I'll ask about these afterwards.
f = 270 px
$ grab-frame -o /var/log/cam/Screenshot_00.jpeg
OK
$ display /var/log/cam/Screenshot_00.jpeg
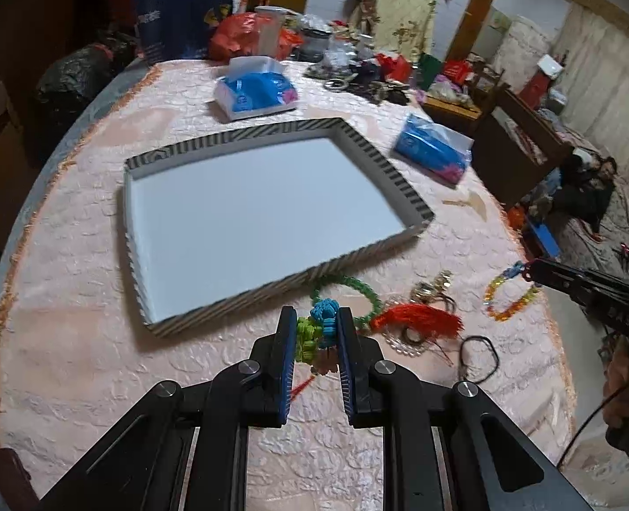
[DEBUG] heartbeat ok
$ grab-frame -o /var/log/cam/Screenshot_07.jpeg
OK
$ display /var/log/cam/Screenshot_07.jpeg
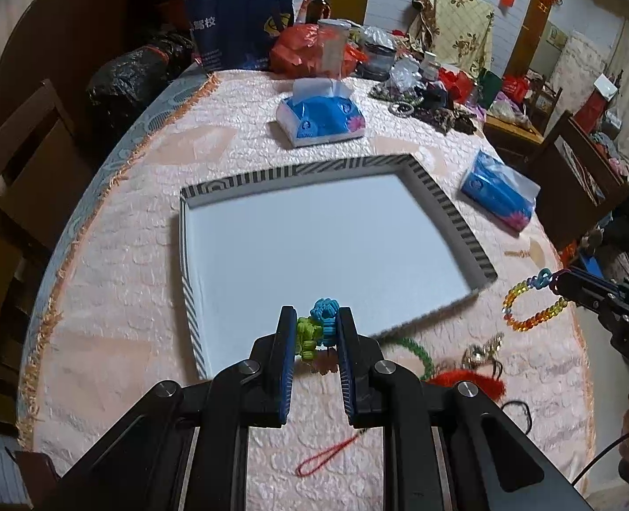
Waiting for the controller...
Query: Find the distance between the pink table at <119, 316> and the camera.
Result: 23.8 centimetres
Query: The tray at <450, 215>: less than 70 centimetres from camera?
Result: Yes
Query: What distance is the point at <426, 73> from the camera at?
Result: 66.5 centimetres
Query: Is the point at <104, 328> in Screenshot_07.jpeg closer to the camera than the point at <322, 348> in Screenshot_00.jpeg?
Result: No
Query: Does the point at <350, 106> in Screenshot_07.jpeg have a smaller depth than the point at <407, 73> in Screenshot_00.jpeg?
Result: Yes
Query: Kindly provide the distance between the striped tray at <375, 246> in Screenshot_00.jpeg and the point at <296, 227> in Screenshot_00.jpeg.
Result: 9.1 centimetres
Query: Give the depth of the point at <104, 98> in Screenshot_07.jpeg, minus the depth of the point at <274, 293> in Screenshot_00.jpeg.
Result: 22.4 centimetres
